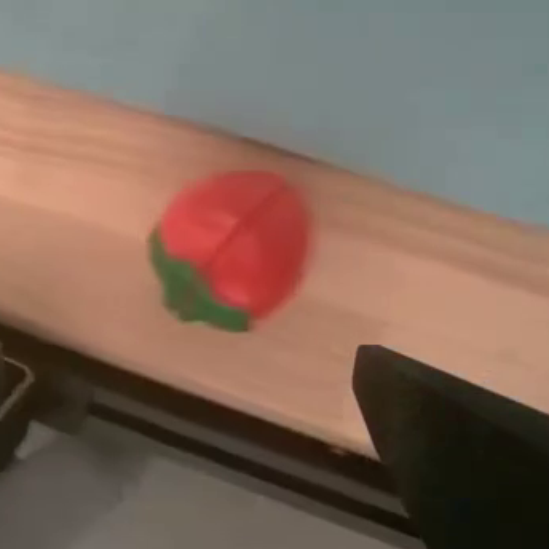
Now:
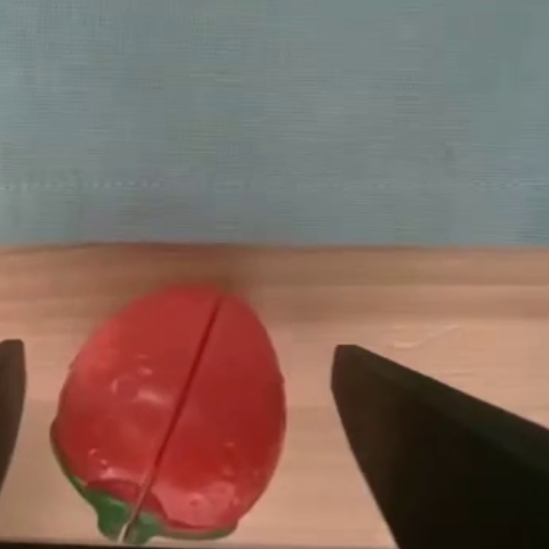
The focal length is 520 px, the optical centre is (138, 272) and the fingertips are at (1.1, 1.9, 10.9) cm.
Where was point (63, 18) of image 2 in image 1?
out of view
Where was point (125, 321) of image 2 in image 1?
[219, 181]
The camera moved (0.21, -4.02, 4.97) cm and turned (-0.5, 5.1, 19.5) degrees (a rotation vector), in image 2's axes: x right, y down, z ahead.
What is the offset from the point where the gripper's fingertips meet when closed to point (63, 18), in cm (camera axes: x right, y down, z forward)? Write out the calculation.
Same point in image 1: out of view, so can't triangulate
Depth by eye ≈ 9.4 cm
Right of the camera = (x - centre x) * depth / focal length = (63 - 138) * 9.4 / 520 = -1.4 cm
Down from the camera = (y - centre y) * depth / focal length = (18 - 272) * 9.4 / 520 = -4.6 cm
From the fingertips = (right, down, depth) - fingertips = (-1.4, -4.6, 9.4) - (1.1, 1.9, 10.9) = (-2.5, -6.5, -1.5) cm
Would the fingertips close on that exact spot? no
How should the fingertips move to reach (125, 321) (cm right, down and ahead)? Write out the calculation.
Same point in image 1: (219, 181)
Lens distortion: small
Without the rotation = (219, 181) rotated by (0.5, -5.1, -19.5) degrees = (138, 163)
Shift in y = 163 - 321 = -158 px
Pixels from centre = 163 - 272 = -109 px
Depth = (focal length * move down - pixels from centre * move ahead) / shift = (520 * (-4.02) - (-109) * 4.97) / (-158) = (-2090.4 - (-541.73)) / (-158) = -1548.67 / (-158) = 9.8 cm
Right of the camera = (x - centre x) * depth / focal length = (125 - 138) * 9.8 / 520 = -0.2 cm
Down from the camera = (y - centre y) * depth / focal length = (321 - 272) * 9.8 / 520 = 0.9 cm
From the fingertips = (right, down, depth) - fingertips = (-0.2, 0.9, 9.8) - (1.1, 1.9, 10.9) = (-1.3, -1.0, -1.1) cm
Would the fingertips close on that exact spot? maybe
